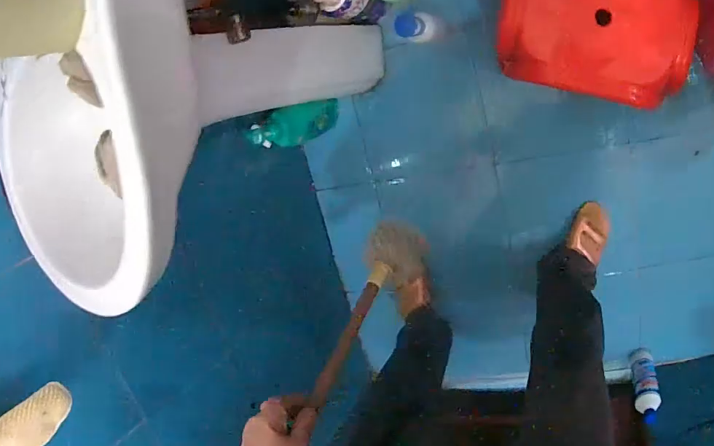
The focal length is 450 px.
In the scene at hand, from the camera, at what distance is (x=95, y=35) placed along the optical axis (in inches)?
10.90

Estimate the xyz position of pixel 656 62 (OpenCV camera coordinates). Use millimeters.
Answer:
(466, -243, 548)

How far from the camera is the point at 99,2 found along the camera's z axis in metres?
0.262

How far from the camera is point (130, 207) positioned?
32.2cm

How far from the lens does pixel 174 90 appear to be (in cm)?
32.7

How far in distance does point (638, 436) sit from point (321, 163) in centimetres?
98.2

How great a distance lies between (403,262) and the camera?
0.645 metres

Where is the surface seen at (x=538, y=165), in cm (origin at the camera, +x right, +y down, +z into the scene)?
(39.6, -12.1, 91.3)

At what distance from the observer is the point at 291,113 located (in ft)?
2.847

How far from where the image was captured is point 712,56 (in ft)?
2.109

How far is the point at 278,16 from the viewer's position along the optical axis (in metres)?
0.778

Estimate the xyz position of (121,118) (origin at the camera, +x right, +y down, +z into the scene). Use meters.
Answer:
(-0.177, -0.070, 0.291)

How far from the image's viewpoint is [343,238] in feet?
3.890
